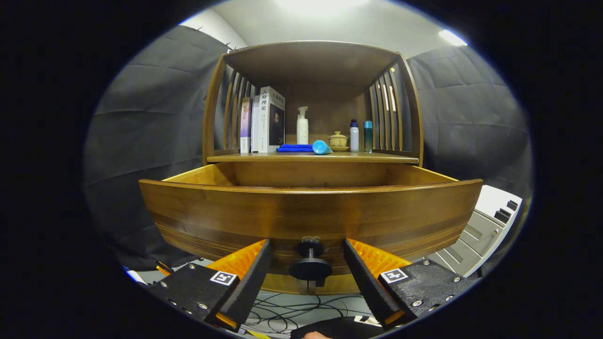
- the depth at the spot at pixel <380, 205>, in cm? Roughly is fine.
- 13 centimetres
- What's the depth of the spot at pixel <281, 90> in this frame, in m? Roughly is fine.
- 0.61 metres
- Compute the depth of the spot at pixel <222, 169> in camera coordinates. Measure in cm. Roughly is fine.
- 37 centimetres
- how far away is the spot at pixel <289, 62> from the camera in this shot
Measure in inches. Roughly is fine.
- 15 inches
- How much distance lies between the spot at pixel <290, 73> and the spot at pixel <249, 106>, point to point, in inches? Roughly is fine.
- 9 inches
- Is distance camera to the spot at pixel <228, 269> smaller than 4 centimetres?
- No
